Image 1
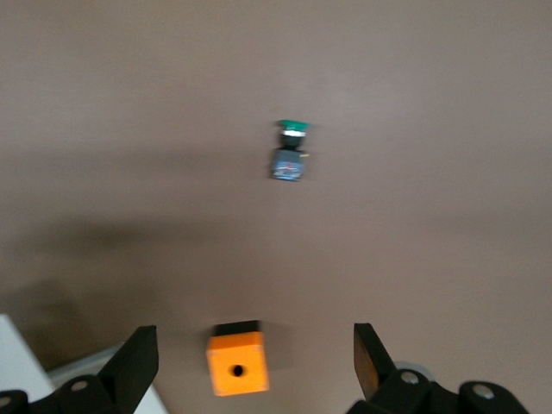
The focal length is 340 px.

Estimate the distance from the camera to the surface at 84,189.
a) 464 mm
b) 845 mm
a
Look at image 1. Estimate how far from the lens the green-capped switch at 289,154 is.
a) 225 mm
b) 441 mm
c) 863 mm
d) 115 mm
b
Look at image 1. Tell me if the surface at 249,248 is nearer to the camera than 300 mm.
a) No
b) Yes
a
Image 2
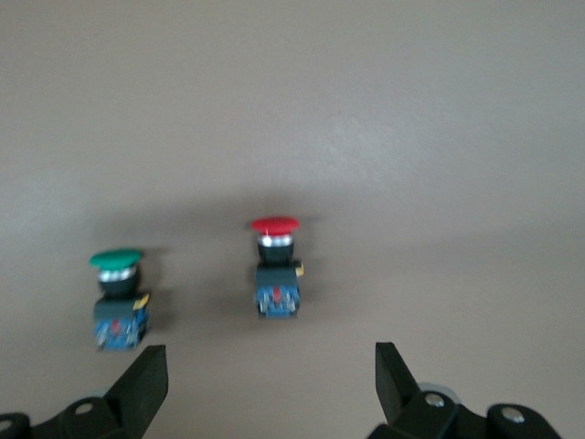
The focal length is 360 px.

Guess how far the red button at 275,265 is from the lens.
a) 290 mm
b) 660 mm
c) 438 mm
a
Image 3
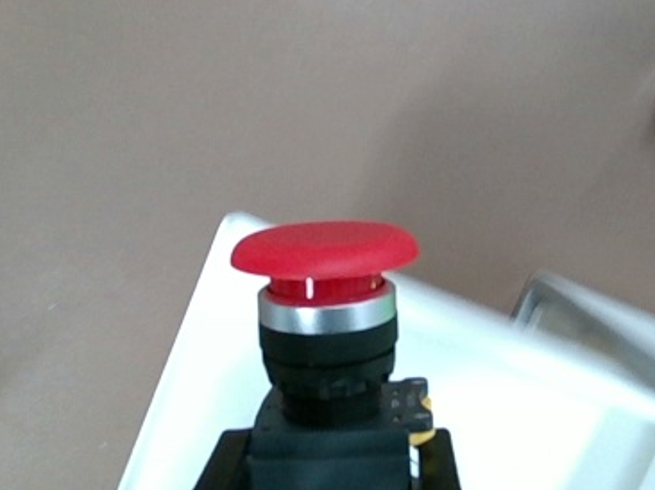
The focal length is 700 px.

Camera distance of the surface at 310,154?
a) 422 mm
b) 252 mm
a
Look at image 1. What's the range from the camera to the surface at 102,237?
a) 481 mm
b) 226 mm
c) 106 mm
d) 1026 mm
a
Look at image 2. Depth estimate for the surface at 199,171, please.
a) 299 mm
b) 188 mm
a
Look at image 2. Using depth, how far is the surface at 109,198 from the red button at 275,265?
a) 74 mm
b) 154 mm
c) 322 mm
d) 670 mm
b
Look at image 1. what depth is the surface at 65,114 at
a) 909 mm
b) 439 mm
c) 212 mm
b
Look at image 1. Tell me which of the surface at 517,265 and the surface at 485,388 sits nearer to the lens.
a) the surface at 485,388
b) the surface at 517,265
a
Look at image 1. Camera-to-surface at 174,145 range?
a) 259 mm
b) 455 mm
b
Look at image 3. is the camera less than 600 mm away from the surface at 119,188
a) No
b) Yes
b
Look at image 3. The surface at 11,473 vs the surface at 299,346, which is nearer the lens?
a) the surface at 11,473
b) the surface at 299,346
b
